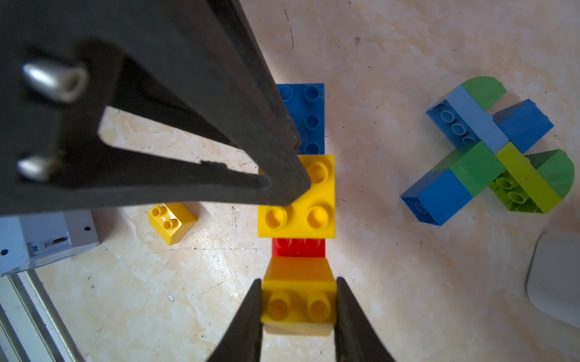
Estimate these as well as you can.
How much is the width of the yellow square brick at pixel (299, 284)? Round it.
About 3 cm

What depth would a depth sensor at the camera report for the blue brick at pixel (303, 97)? Round it.
About 12 cm

what is distance of the small yellow sloped lego brick at pixel (172, 220) to the camera
Round it.
About 19 cm

Report the depth value at the yellow square brick at pixel (299, 284). Round it.
About 9 cm

